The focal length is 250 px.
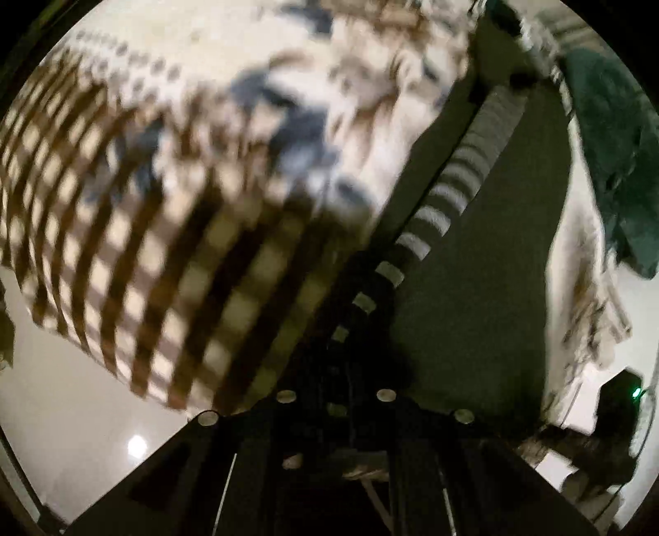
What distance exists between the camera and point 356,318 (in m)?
0.119

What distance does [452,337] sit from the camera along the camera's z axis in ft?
0.423

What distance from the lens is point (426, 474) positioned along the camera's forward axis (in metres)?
0.043

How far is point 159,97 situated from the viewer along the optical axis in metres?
0.084

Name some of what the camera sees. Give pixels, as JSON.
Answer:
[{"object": "dark green striped-edge garment", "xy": [473, 289]}]

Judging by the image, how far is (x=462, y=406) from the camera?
13.0 centimetres

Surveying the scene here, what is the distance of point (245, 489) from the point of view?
0.130ft

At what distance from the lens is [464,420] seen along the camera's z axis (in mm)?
60
